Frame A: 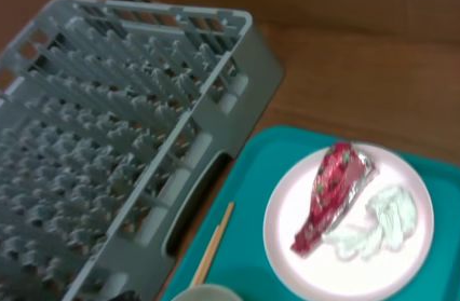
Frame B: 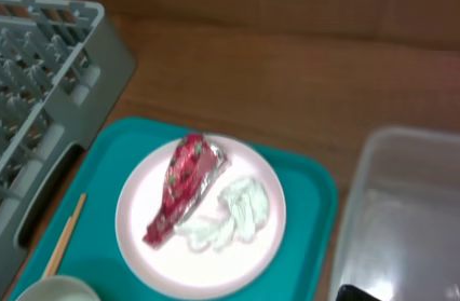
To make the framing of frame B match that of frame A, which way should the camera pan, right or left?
left

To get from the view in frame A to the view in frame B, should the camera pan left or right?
right

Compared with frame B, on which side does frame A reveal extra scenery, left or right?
left

